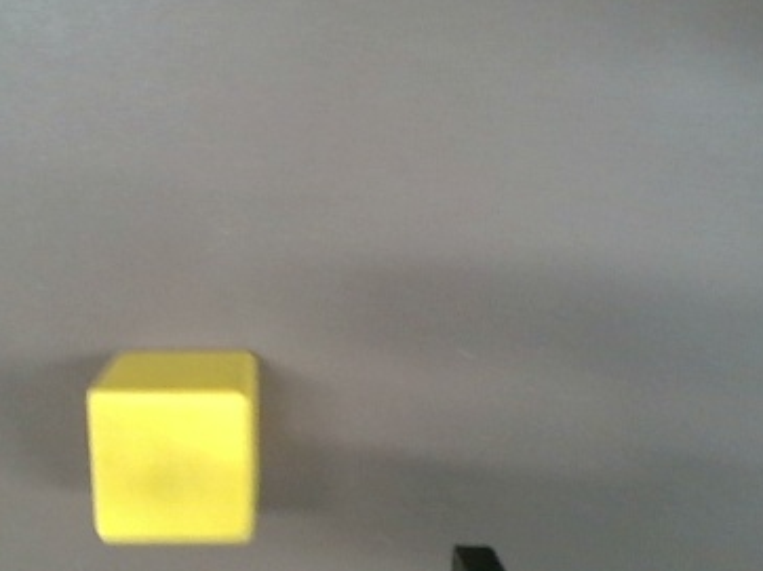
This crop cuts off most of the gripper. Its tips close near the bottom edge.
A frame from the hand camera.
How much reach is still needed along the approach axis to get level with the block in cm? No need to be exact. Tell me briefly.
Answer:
Estimated 9 cm.
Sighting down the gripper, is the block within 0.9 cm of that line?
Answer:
No.
